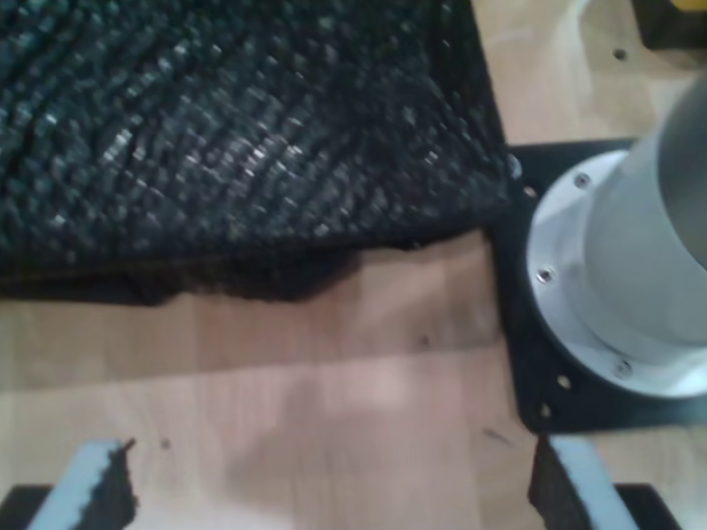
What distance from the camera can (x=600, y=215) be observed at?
0.305m

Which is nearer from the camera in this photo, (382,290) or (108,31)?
(108,31)

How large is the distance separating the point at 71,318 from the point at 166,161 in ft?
0.403

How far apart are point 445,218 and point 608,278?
89mm

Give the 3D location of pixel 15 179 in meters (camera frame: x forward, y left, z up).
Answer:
(0.249, 0.120, 0.030)

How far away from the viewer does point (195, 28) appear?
272 millimetres

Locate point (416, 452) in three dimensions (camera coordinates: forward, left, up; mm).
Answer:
(326, -30, -88)

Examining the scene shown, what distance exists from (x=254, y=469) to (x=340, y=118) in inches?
6.48

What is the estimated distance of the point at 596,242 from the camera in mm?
308

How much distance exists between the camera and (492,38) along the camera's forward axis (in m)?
0.391

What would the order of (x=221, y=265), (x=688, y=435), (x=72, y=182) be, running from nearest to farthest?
(x=72, y=182) < (x=221, y=265) < (x=688, y=435)

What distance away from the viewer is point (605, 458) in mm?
331

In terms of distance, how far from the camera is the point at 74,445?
12.58 inches

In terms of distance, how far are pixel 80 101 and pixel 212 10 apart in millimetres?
62

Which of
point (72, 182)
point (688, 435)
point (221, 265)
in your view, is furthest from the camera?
point (688, 435)

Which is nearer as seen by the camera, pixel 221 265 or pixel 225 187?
pixel 225 187

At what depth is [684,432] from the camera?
1.105 ft

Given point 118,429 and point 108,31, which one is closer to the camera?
point 108,31

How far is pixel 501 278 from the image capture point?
347 millimetres

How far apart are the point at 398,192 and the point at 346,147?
2.6 cm

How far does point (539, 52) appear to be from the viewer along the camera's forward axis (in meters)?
0.390

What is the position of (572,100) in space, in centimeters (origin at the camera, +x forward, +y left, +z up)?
(38.2, -11.9, 8.9)

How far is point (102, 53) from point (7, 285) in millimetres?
130
